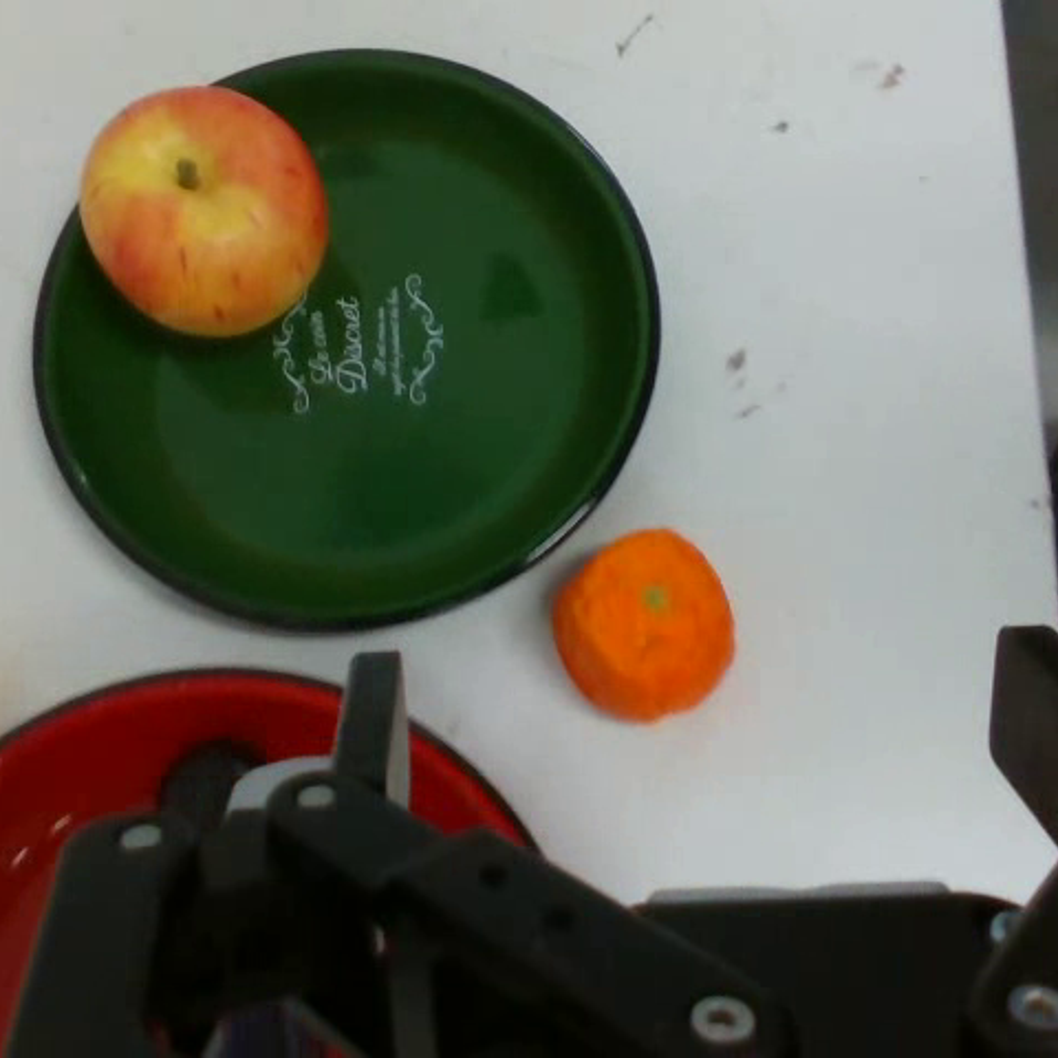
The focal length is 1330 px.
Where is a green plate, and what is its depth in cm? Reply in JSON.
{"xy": [353, 463], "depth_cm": 48.2}
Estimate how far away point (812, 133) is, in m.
0.52
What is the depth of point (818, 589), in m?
0.46
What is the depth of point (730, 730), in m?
0.45
